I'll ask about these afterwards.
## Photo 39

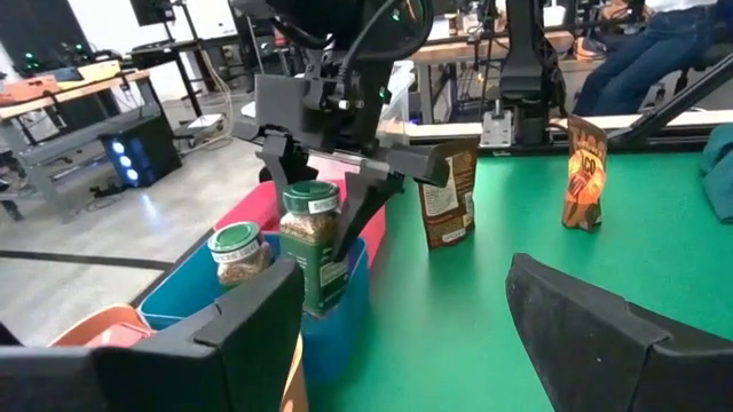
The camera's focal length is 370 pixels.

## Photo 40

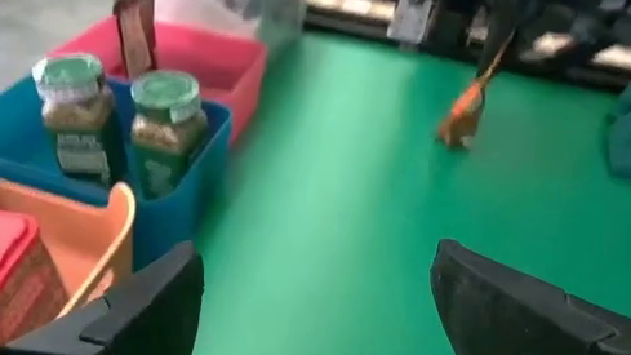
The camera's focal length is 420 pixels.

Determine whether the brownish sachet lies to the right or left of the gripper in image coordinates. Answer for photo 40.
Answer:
left
